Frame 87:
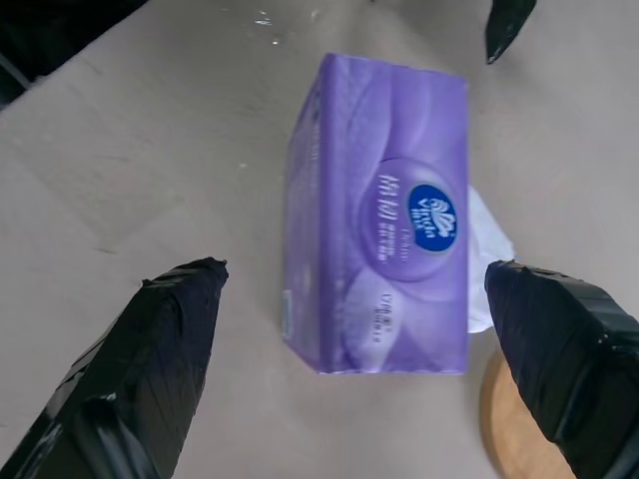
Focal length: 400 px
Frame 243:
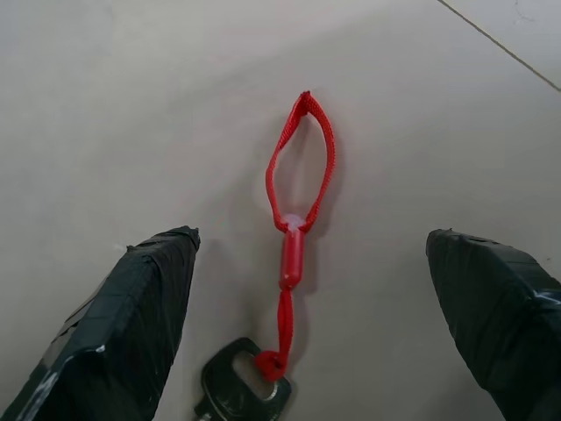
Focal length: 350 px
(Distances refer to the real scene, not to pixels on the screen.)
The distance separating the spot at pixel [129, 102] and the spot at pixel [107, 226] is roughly 5.7 centimeters.
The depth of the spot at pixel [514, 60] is 14.9 centimeters.
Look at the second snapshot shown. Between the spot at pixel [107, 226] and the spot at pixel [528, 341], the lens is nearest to the spot at pixel [528, 341].
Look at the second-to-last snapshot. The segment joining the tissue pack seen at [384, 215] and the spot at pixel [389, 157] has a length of 2.3 centimeters.
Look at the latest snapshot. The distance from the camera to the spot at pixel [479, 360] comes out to 7.2 centimeters.
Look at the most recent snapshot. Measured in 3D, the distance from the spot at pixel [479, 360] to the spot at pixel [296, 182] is 7.6 centimeters.
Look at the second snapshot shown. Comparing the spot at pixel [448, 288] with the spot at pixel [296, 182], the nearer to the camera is the spot at pixel [448, 288].
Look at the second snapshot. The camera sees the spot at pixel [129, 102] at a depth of 14.6 centimeters.
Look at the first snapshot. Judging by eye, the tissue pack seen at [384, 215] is 14.6 centimeters from the camera.
